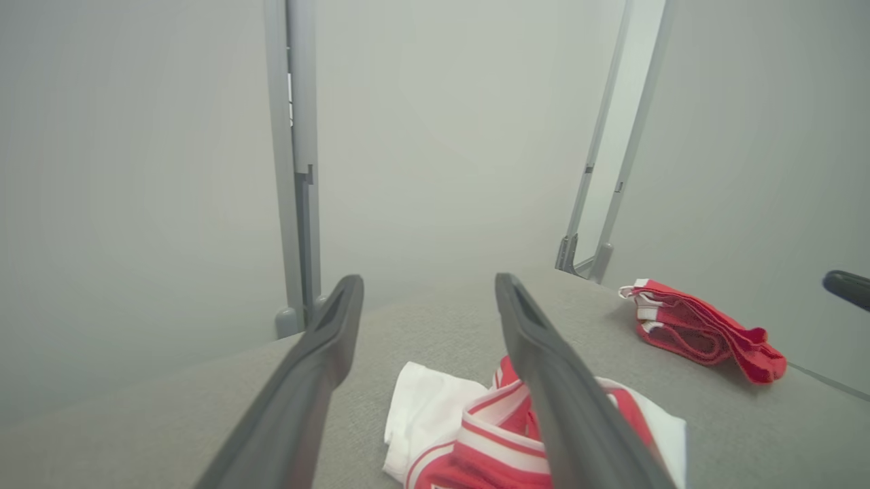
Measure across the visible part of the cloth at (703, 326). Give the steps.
True size ≈ 6.6 cm
Endpoints: (690, 359), (712, 305)
Apparent size = √((712 - 690)² + (359 - 305)²) = 58 px
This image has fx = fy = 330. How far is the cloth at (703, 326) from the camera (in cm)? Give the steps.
Distance = focal length · true size / apparent size = 330 · 6.6 / 58 = 37.6 cm
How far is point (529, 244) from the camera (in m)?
1.097
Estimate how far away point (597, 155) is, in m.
1.138
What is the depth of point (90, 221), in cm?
39.5
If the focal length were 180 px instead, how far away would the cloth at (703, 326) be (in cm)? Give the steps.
Distance = focal length · true size / apparent size = 180 · 6.6 / 58 = 20.5 cm
